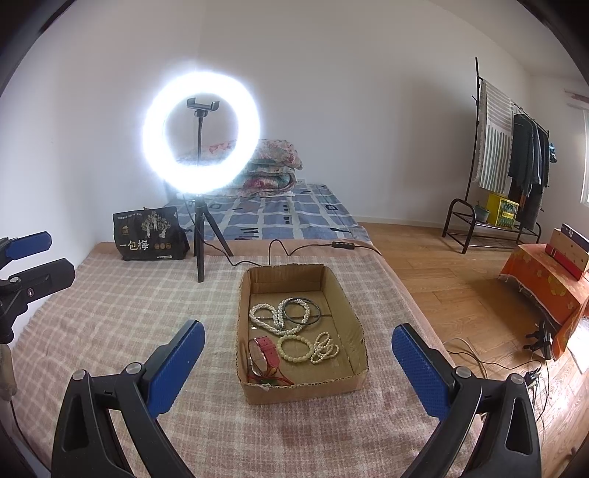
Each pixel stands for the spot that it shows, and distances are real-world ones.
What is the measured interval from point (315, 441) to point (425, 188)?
2074 millimetres

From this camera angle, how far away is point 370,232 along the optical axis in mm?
1686

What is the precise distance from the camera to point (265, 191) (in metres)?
1.236

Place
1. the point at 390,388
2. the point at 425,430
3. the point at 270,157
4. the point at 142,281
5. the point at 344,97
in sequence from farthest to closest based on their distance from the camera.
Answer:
1. the point at 344,97
2. the point at 270,157
3. the point at 142,281
4. the point at 390,388
5. the point at 425,430

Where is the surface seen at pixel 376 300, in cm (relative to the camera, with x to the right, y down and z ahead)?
(17.2, 9.7, 45.9)

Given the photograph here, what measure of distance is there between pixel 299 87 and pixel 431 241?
157.4cm

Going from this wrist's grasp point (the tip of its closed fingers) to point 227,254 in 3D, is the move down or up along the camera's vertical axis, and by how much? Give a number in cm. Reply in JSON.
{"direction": "up", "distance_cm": 3.8}

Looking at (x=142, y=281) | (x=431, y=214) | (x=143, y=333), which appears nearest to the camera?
(x=143, y=333)

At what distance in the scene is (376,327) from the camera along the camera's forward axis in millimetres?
393

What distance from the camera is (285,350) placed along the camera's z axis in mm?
344

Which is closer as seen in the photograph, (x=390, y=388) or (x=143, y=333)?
(x=390, y=388)

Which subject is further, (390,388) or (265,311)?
(265,311)

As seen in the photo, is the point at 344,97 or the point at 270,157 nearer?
the point at 270,157

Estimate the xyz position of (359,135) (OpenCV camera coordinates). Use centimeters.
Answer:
(48.8, -92.1, 151.6)

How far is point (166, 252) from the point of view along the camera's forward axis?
566 mm

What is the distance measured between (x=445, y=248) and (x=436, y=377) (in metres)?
1.844

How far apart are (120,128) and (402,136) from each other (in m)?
1.882

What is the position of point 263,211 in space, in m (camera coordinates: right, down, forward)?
(-0.150, -0.202, 1.024)

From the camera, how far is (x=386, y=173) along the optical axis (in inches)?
65.82

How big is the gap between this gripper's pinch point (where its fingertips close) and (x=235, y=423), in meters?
0.221

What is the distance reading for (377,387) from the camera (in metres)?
0.283

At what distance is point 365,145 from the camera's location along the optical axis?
1.555 m

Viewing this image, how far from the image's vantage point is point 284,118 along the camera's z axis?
1.434 metres

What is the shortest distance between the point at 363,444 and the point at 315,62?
1944mm

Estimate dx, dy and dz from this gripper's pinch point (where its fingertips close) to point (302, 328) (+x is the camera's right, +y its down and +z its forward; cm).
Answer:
(1.1, 9.3, 25.9)

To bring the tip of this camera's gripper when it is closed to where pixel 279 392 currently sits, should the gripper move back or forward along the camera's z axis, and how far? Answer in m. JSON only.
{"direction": "forward", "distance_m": 0.108}

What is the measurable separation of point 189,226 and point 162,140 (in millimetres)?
461
